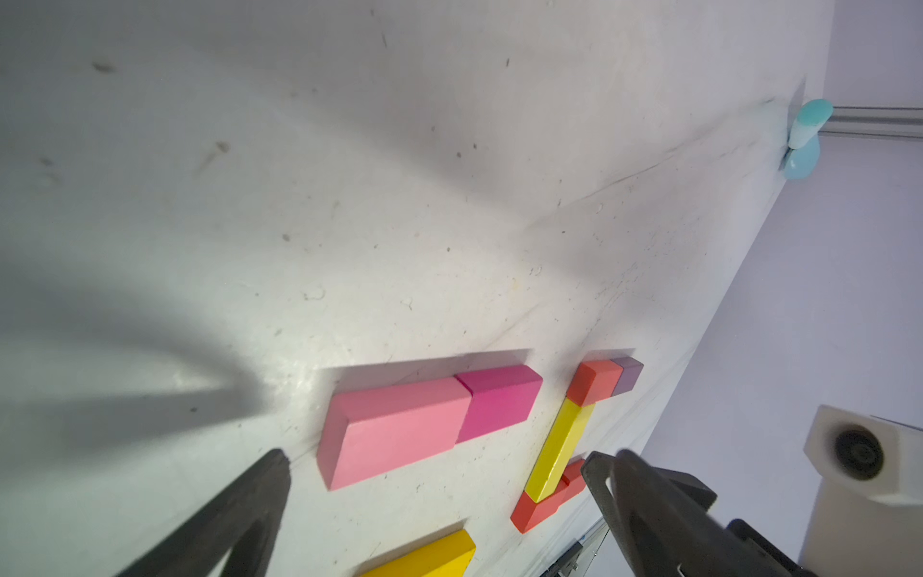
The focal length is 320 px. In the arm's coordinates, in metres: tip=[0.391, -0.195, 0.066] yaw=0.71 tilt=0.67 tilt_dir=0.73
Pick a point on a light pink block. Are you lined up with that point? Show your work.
Light pink block: pixel (395, 425)
Where the gripper would land, going straight down: (380, 376)
Gap right in the picture ≈ -0.003 m
Gap up in the picture ≈ -0.011 m
Picture right, in the arm's axes = (cos(yaw), sin(yaw)) = (cos(0.71), sin(0.71)) = (0.758, 0.652)
Picture up, in the arm's axes = (-sin(yaw), cos(yaw)) = (-0.652, 0.758)
Move = gap right × picture right + gap up × picture up = -0.003 × (0.758, 0.652) + (-0.011) × (-0.652, 0.758) = (0.005, -0.010) m
New position = tip + move = (0.391, -0.195) + (0.005, -0.010) = (0.396, -0.205) m
Distance to move = √(0.005² + (-0.010)²) = 0.011 m
Lined up (within 0.02 m)? 0.011 < 0.02, so yes
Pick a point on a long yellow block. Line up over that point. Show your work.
Long yellow block: pixel (572, 419)
Where the gripper would land, going straight down: (380, 376)
Gap right in the picture ≈ 0.150 m
Gap up in the picture ≈ -0.117 m
Picture right, in the arm's axes = (cos(yaw), sin(yaw)) = (cos(0.71), sin(0.71)) = (0.758, 0.652)
Picture up, in the arm's axes = (-sin(yaw), cos(yaw)) = (-0.652, 0.758)
Move = gap right × picture right + gap up × picture up = 0.150 × (0.758, 0.652) + (-0.117) × (-0.652, 0.758) = (0.190, 0.009) m
New position = tip + move = (0.391, -0.195) + (0.190, 0.009) = (0.581, -0.186) m
Distance to move = √(0.190² + 0.009²) = 0.190 m
Lined up to begin with (within 0.02 m)? 0.190 ≥ 0.02, so no
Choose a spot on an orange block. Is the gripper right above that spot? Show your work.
Orange block: pixel (597, 375)
Where the gripper would land, going straight down: (380, 376)
Gap right in the picture ≈ 0.167 m
Gap up in the picture ≈ -0.082 m
Picture right, in the arm's axes = (cos(yaw), sin(yaw)) = (cos(0.71), sin(0.71)) = (0.758, 0.652)
Picture up, in the arm's axes = (-sin(yaw), cos(yaw)) = (-0.652, 0.758)
Move = gap right × picture right + gap up × picture up = 0.167 × (0.758, 0.652) + (-0.082) × (-0.652, 0.758) = (0.180, 0.047) m
New position = tip + move = (0.391, -0.195) + (0.180, 0.047) = (0.571, -0.148) m
Distance to move = √(0.180² + 0.047²) = 0.186 m
Lined up (within 0.02 m)? 0.186 ≥ 0.02, so no
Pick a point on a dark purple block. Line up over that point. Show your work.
Dark purple block: pixel (629, 365)
Where the gripper would land, going straight down: (380, 376)
Gap right in the picture ≈ 0.238 m
Gap up in the picture ≈ -0.111 m (measured in the arm's xy plane; from this camera angle, the point appears above the landing spot)
Picture right, in the arm's axes = (cos(yaw), sin(yaw)) = (cos(0.71), sin(0.71)) = (0.758, 0.652)
Picture up, in the arm's axes = (-sin(yaw), cos(yaw)) = (-0.652, 0.758)
Move = gap right × picture right + gap up × picture up = 0.238 × (0.758, 0.652) + (-0.111) × (-0.652, 0.758) = (0.253, 0.071) m
New position = tip + move = (0.391, -0.195) + (0.253, 0.071) = (0.644, -0.124) m
Distance to move = √(0.253² + 0.071²) = 0.263 m
Lined up to begin with (within 0.02 m)? 0.263 ≥ 0.02, so no
